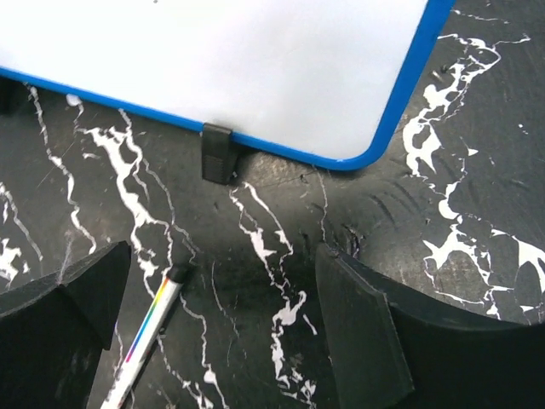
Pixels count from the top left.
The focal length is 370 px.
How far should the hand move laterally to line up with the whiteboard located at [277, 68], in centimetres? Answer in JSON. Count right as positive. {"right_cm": 2.1}
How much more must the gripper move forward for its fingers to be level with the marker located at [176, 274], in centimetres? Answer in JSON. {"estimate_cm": 1.7}
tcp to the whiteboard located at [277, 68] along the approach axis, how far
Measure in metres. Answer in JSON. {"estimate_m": 0.034}
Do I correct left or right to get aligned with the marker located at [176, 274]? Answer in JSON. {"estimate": "left"}
